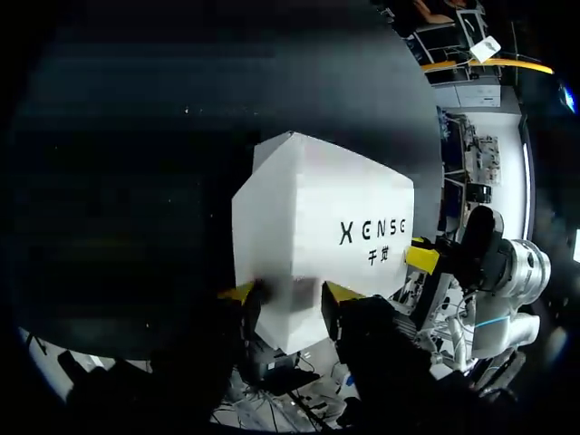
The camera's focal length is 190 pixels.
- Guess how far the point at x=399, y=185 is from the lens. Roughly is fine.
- The camera is separated from the point at x=399, y=185 by 171 millimetres.
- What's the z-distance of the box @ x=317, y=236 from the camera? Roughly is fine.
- The box @ x=317, y=236 lies at roughly 104 millimetres from the camera.
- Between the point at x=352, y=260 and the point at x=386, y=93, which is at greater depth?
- From the camera's viewpoint, the farther of the point at x=352, y=260 and the point at x=386, y=93 is the point at x=386, y=93.
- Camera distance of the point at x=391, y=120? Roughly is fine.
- Relative to the camera, the point at x=391, y=120 sits at a depth of 244 millimetres.
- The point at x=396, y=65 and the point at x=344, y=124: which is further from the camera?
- Comparing the point at x=396, y=65 with the point at x=344, y=124, the object at greater depth is the point at x=396, y=65.
